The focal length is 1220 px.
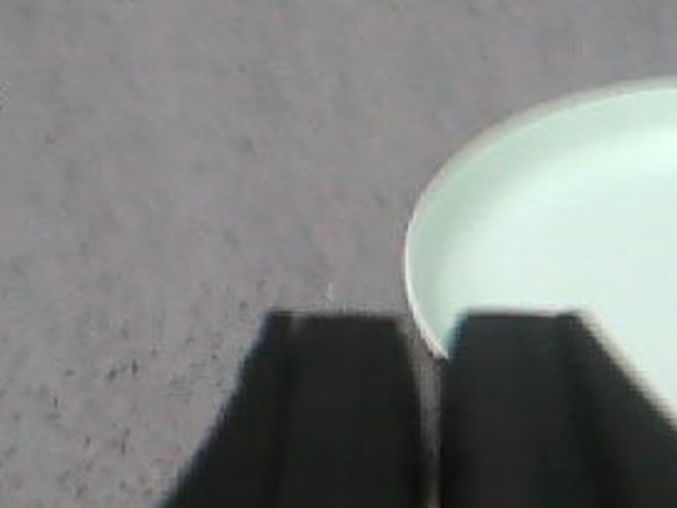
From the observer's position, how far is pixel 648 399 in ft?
0.325

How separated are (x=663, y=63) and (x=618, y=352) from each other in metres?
0.169

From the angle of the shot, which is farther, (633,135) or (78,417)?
(633,135)

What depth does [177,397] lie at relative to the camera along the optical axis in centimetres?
36.8

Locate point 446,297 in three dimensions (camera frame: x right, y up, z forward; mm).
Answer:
(33, -13, 369)

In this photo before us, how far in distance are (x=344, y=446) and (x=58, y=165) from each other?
0.404 metres

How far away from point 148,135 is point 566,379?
1.304ft

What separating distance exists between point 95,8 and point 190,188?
0.177 m

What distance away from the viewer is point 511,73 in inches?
19.10

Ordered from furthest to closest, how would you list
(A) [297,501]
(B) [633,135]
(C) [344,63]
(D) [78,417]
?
(C) [344,63] > (B) [633,135] > (D) [78,417] > (A) [297,501]

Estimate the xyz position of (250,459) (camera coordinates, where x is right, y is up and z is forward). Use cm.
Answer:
(-0.6, -1.5, 9.3)

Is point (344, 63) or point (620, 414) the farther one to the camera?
point (344, 63)

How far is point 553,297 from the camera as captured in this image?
1.220 ft

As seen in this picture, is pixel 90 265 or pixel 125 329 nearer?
pixel 125 329

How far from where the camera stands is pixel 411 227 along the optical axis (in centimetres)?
37.5

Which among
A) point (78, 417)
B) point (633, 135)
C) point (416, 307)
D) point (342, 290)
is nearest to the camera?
point (416, 307)

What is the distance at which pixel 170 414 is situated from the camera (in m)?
0.363

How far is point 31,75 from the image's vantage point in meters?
0.543

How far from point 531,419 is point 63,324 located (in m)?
0.320

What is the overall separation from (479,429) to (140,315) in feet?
1.017

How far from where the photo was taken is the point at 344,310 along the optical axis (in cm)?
38.5

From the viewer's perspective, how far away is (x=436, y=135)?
45.7cm

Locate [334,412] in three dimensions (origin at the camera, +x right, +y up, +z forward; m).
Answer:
(0.000, -0.013, 0.100)
